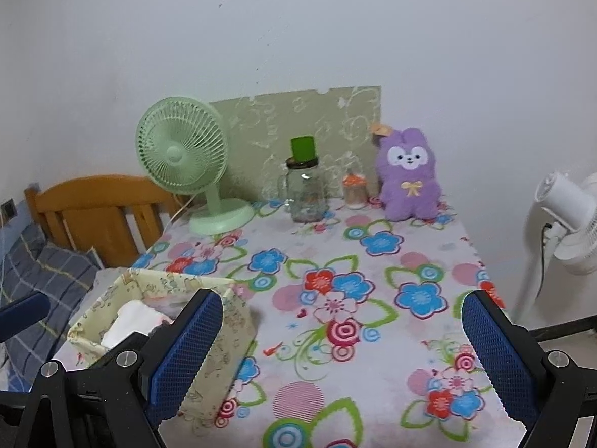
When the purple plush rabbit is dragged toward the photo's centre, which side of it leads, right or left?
Left
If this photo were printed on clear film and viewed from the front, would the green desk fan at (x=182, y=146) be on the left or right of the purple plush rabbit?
Left
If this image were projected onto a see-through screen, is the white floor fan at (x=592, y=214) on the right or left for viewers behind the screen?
Left
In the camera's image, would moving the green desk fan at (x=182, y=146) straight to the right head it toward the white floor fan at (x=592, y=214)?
Yes
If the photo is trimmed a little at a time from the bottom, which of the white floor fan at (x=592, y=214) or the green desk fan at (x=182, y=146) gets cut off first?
The white floor fan
